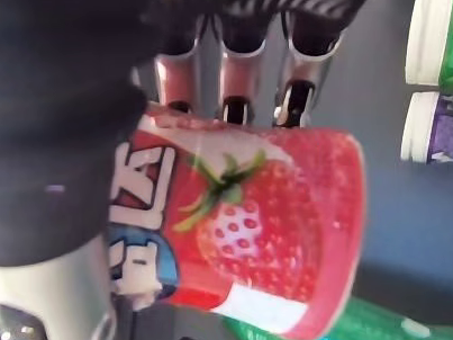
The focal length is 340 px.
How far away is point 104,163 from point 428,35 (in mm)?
241

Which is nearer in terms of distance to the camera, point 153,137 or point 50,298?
point 50,298

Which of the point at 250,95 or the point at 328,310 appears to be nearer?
the point at 328,310

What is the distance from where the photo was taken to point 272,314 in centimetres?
9.9

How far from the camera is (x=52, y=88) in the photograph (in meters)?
0.04

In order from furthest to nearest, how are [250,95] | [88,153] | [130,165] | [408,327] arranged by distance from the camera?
[408,327] → [250,95] → [130,165] → [88,153]

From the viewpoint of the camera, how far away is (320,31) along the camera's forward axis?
4.54 inches

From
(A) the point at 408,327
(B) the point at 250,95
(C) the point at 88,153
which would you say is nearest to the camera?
(C) the point at 88,153

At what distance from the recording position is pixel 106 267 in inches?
2.84

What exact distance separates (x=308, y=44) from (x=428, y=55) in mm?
151

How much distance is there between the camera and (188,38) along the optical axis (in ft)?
0.41

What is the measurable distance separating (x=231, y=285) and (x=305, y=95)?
8.7 centimetres

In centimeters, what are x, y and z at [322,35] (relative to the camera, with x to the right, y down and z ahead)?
(3.1, -4.4, 11.8)

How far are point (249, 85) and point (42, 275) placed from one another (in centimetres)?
10.7

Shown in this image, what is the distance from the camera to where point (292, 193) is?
3.81 inches

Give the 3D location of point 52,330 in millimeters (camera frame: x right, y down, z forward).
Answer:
(-37, 35, 68)

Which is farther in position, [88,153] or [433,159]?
[433,159]

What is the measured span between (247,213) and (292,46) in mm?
68

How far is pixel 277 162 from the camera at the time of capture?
0.324 feet

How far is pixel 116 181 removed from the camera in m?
0.09

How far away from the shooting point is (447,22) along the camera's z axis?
0.23 m

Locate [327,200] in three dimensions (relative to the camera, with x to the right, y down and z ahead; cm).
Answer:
(2.7, 0.8, 9.6)
